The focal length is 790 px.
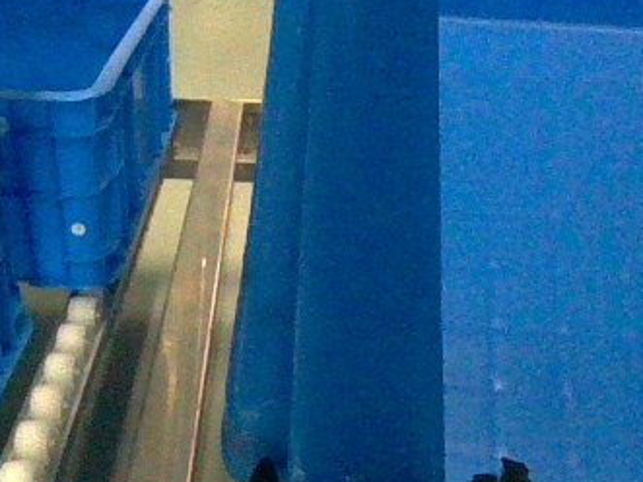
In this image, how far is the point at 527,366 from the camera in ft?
0.820

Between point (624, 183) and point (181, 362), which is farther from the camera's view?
point (181, 362)

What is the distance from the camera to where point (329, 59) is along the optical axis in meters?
0.098

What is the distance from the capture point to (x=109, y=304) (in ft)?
1.981

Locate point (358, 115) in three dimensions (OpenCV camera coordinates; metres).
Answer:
(0.004, -0.014, 0.092)

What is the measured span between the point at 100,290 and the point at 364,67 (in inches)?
21.33

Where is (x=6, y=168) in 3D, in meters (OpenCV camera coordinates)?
(-0.202, -0.047, 0.493)

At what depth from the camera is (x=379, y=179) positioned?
0.294 ft

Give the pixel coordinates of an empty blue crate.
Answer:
[18, 76]

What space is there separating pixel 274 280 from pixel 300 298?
0.015m

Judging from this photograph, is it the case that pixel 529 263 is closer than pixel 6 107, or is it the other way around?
pixel 529 263

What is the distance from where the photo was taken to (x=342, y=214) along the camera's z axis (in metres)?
0.089

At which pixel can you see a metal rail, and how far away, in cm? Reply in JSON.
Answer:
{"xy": [193, 309], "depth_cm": 55.4}

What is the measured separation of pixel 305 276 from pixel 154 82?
2.402 ft

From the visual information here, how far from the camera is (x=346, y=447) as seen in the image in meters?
0.075

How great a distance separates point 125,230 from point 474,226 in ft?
1.377

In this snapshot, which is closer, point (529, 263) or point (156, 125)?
point (529, 263)

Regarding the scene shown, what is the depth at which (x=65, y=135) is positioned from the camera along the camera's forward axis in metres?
0.528

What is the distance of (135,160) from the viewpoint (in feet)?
2.221
